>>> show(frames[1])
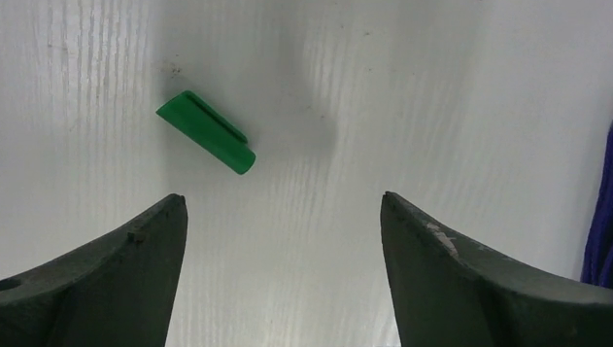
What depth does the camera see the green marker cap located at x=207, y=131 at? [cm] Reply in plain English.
Looks like 16.1 centimetres.
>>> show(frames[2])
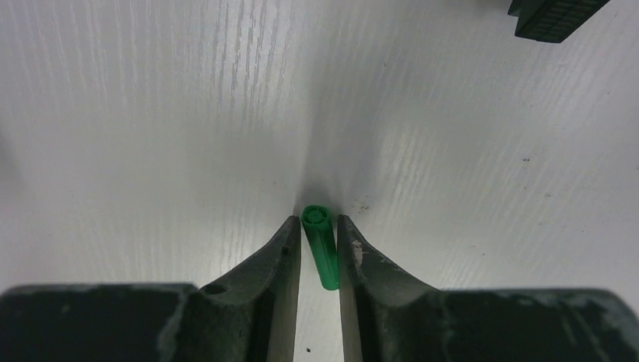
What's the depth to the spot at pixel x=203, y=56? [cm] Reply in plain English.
The depth is 11.9 centimetres.
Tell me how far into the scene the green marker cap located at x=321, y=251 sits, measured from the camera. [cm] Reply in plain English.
Maybe 14.8 centimetres.
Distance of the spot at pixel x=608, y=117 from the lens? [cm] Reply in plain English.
Around 12.1 centimetres.
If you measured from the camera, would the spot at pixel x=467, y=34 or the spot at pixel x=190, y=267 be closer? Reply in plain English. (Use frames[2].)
The nearer one is the spot at pixel x=467, y=34.
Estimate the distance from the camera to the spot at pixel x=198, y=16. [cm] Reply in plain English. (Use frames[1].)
Looks like 15.0 centimetres.
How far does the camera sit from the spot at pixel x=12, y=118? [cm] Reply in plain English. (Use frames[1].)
The camera is 15.0 centimetres from the spot at pixel x=12, y=118.
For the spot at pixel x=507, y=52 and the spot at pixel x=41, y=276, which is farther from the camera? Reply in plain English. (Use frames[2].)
Farther: the spot at pixel x=41, y=276
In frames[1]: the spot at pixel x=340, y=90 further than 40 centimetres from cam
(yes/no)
no
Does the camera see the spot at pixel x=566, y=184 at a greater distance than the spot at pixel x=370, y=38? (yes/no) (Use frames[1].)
yes
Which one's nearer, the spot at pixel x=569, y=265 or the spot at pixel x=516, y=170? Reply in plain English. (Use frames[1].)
The spot at pixel x=516, y=170 sits closer.
